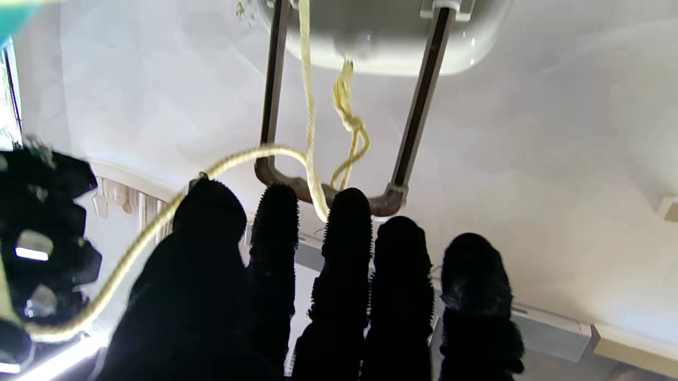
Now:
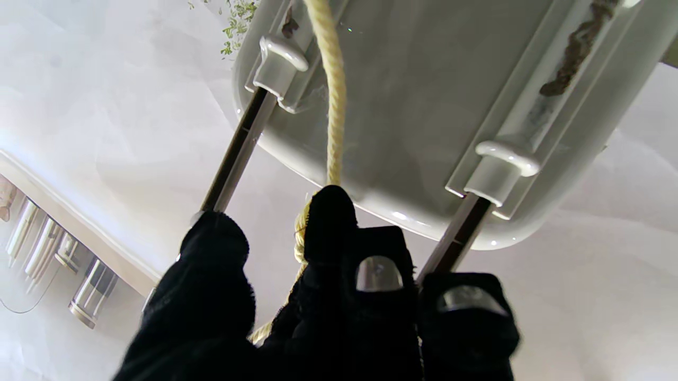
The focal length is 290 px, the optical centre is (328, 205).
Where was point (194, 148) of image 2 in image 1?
[242, 106]
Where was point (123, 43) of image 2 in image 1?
[161, 41]
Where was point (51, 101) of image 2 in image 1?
[127, 110]
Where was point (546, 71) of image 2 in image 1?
out of view
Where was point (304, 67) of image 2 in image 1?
out of view
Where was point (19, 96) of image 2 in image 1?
[105, 114]
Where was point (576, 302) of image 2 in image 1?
[622, 123]
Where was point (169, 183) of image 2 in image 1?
[233, 142]
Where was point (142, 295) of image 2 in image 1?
hidden
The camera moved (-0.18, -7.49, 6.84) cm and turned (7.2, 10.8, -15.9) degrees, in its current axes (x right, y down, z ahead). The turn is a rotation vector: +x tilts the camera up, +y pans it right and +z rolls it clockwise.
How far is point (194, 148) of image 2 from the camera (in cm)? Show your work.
Match in image 1: (242, 106)
Lens distortion: small
Corrected for the turn = (242, 106) rotated by (-7.2, -10.8, 15.9) degrees = (211, 112)
Shift in y = 112 - 148 = -36 px
Pixels from centre = 112 - 205 = -93 px
Depth = (focal length · move down - pixels from centre · move ahead) / shift = (290 · (-7.49) - (-93) · 6.84) / (-36) = (-2172.1 - (-636.12)) / (-36) = -1535.98 / (-36) = 42.7 cm
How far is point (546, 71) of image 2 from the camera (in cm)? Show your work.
Match in image 1: out of view, so can't triangulate
Depth ≈ 11.4 cm
